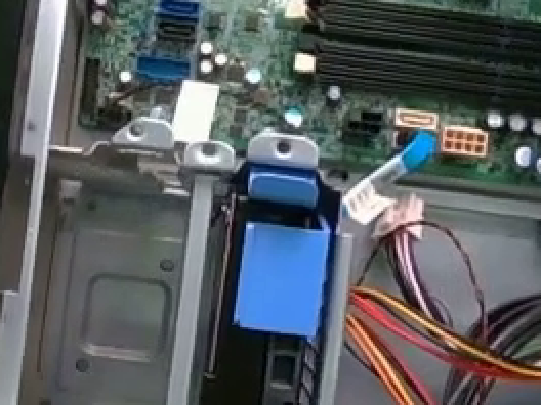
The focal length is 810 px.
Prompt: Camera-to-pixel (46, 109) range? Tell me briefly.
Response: 18.6 centimeters or so.

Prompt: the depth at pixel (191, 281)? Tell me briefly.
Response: I'd say 20.0 centimeters.

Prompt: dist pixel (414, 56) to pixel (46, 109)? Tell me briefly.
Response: ~19.5 centimeters

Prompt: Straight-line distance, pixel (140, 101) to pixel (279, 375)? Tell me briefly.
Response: Around 16.7 centimeters, point to point.

